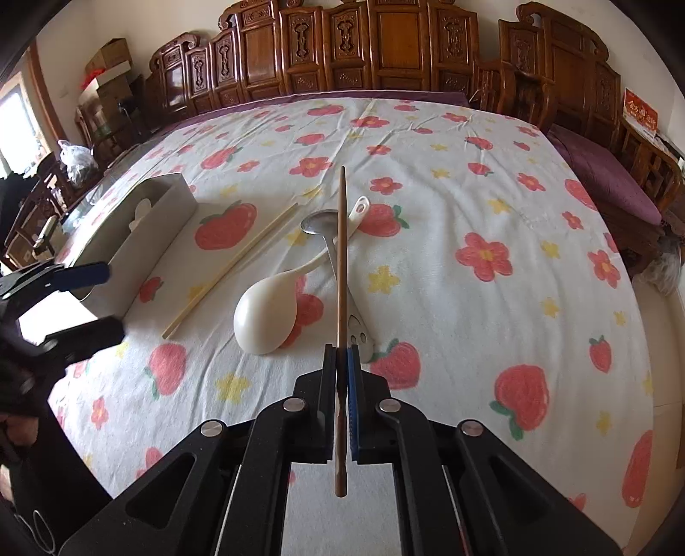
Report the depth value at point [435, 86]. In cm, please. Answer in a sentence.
The range from the camera to point [435, 86] is 84.6 cm.
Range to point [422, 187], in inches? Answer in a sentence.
Along the camera's viewing axis, point [422, 187] is 10.7 in out.
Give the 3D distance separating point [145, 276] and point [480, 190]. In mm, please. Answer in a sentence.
Point [145, 276] and point [480, 190] sit about 403 mm from each other.
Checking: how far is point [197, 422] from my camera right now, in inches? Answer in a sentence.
The depth of point [197, 422] is 6.1 in.
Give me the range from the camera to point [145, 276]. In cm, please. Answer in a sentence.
The estimated depth of point [145, 276] from the camera is 24.5 cm.
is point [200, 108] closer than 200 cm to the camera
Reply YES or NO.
YES
